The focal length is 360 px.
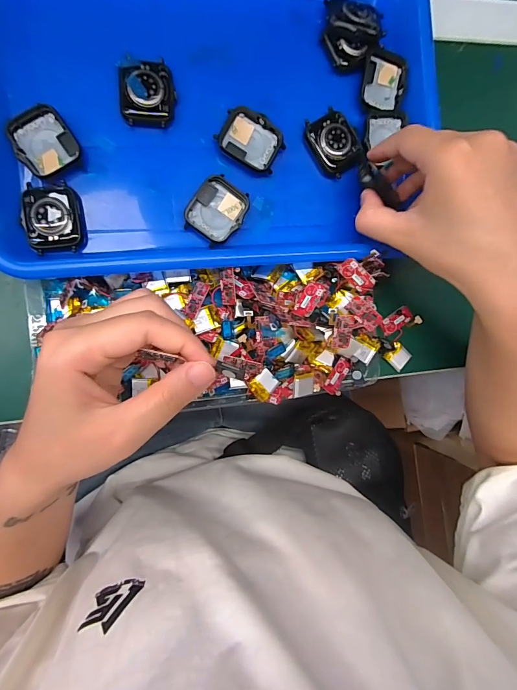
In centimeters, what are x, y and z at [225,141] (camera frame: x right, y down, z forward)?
(-2.4, -14.9, 26.5)

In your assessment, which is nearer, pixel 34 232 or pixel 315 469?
pixel 34 232

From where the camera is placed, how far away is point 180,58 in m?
0.264

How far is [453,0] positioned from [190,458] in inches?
22.02

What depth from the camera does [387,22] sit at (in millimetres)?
297

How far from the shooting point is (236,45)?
27.5 centimetres

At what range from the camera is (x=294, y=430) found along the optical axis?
0.411m

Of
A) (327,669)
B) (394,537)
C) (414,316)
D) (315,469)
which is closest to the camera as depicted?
(327,669)

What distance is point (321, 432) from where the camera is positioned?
0.412m

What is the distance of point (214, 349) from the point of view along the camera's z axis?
0.275 m

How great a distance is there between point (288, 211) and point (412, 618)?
27.8 centimetres

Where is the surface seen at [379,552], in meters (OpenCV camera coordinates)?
(0.084, 0.145, 0.252)

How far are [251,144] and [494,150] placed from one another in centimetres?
15.9

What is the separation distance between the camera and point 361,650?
0.182 m

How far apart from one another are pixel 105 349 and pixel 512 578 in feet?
0.886

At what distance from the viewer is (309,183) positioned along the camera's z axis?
0.934 ft

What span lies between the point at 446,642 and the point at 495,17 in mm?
523

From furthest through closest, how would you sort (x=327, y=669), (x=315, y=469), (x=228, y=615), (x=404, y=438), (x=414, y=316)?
(x=404, y=438), (x=315, y=469), (x=414, y=316), (x=228, y=615), (x=327, y=669)

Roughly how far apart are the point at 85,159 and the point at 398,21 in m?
0.272

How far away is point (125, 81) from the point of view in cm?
24.8

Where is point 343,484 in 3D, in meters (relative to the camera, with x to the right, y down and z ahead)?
(0.093, 0.153, 0.396)

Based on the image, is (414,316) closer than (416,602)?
No
